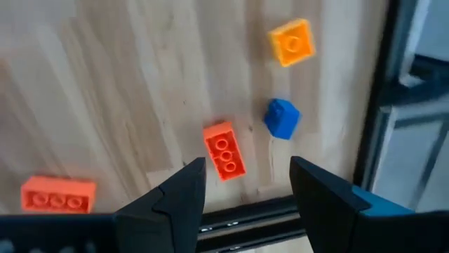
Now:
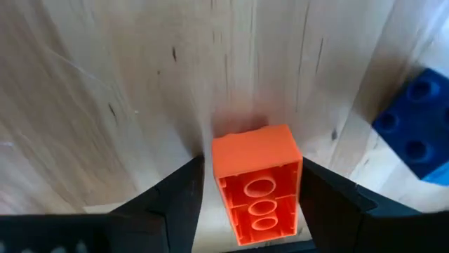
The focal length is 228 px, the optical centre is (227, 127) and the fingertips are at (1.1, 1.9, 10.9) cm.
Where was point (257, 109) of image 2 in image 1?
[216, 115]
